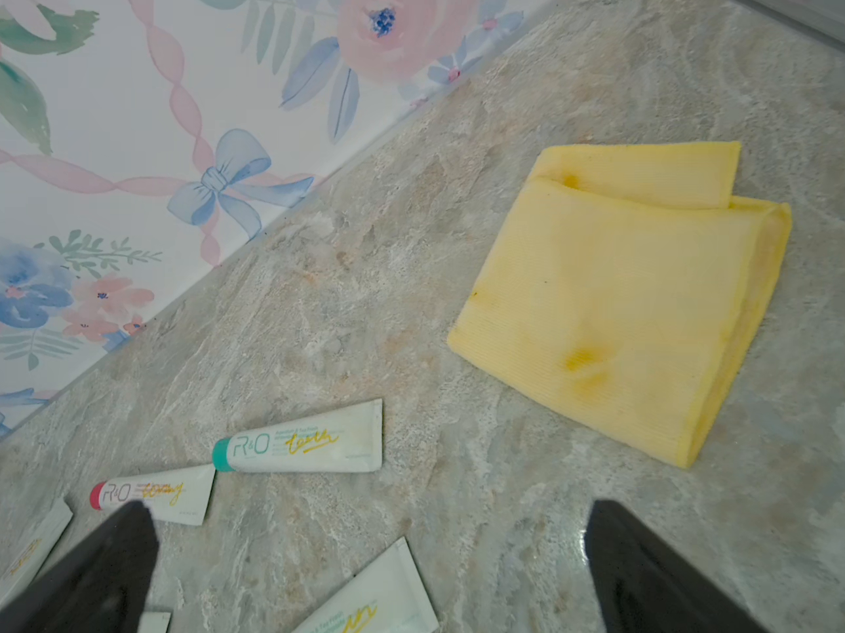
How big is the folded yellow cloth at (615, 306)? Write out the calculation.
Physical size ~ 19.0 cm
Edges: (563, 414), (696, 142)
Size in pixels = sqrt((696 - 563)**2 + (414 - 142)**2) = 303 px
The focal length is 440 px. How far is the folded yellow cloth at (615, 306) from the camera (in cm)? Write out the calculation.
Depth = focal length * physical size / size in pixels = 440 * 19.0 / 303 = 27.6 cm
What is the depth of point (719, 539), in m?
0.21
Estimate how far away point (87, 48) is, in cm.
40.8
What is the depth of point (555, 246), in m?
0.31
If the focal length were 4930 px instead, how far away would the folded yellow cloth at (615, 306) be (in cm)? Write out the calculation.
Depth = focal length * physical size / size in pixels = 4930 * 19.0 / 303 = 309.1 cm
